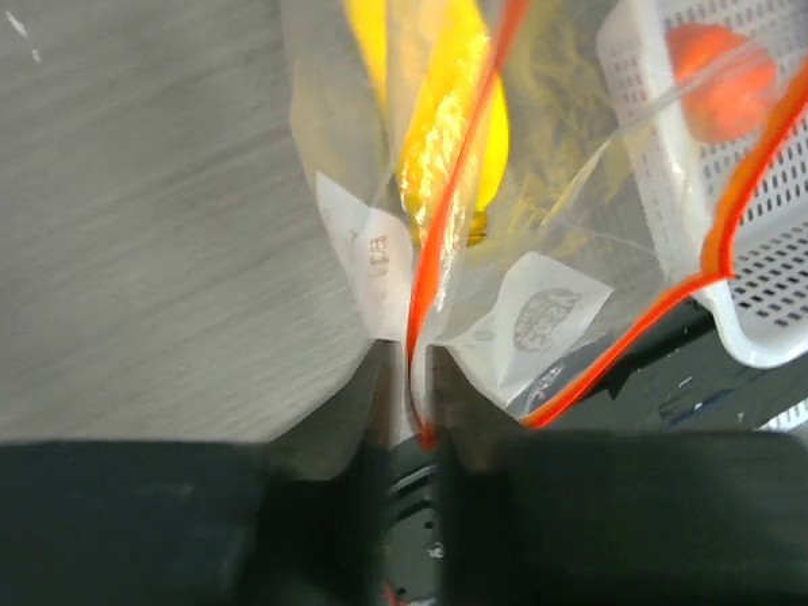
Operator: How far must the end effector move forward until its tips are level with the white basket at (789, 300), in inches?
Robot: approximately 5.2 in
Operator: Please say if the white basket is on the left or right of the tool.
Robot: right
